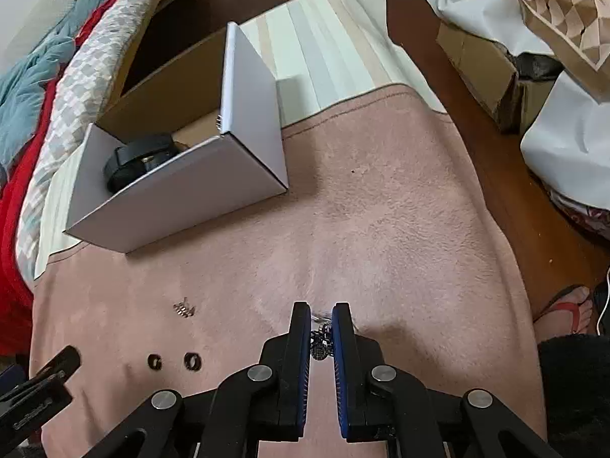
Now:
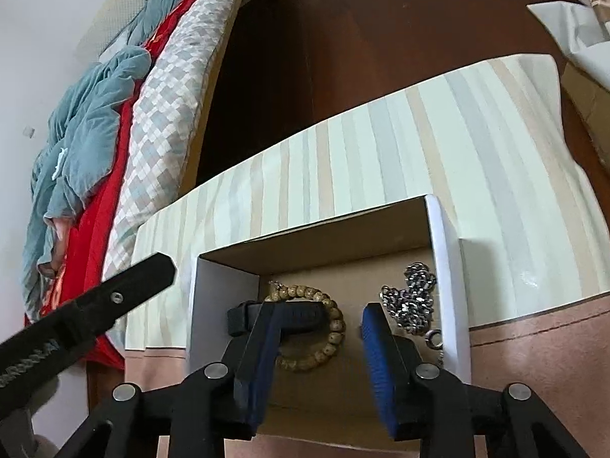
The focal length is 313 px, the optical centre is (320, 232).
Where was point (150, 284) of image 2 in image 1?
moved
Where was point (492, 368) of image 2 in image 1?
[302, 149]
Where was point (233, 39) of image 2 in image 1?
[150, 34]
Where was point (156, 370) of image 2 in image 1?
[54, 275]
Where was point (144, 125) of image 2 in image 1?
[65, 95]
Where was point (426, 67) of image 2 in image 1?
hidden
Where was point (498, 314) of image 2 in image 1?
[304, 113]
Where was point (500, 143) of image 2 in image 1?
[315, 26]
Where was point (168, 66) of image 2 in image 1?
[90, 49]
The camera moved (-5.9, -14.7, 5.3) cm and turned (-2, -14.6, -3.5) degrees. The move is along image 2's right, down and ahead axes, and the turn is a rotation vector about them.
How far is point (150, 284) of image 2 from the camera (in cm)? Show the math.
Same point in image 1: it moved, so can't triangulate
Depth by eye ≈ 13.1 cm
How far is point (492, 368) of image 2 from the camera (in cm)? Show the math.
Same point in image 1: (302, 149)
Lens distortion: too large to triangulate
Depth by eye ≈ 15.5 cm
